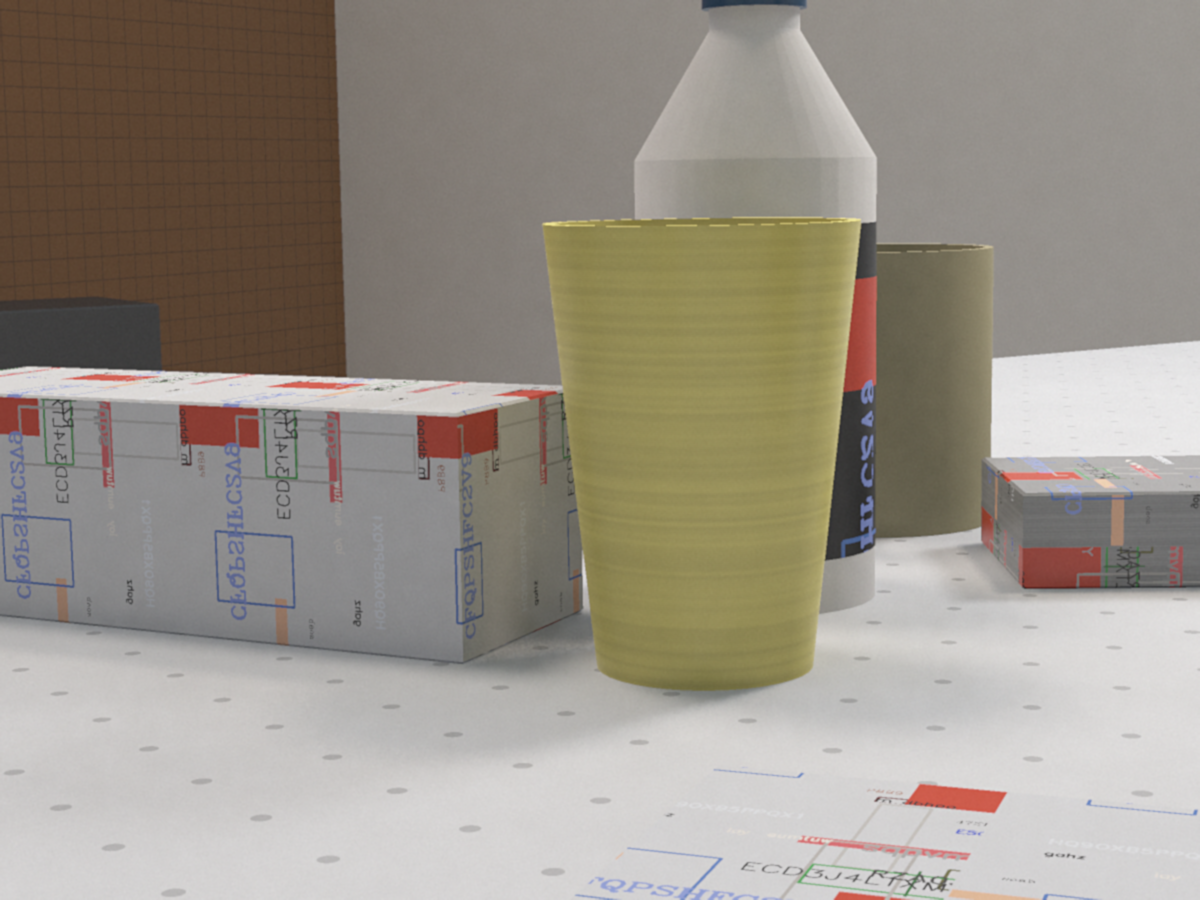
Operator: How far off is point (40,21) from whoever took this picture?
Robot: 4093 mm
Operator: From the camera's point of view, is the box at pixel (289,509) more than 860 mm away?
Robot: no
Operator: depth from camera for the cup at pixel (703,436)
Robot: 474 mm
Operator: Compare the depth of point (659,568) and point (1149,517); which is closer to the camera?
Robot: point (659,568)
Operator: I'd like the distance from the camera to point (273,266).
Robot: 4760 mm
Operator: camera distance: point (983,483) less than point (303,523)?
Robot: no
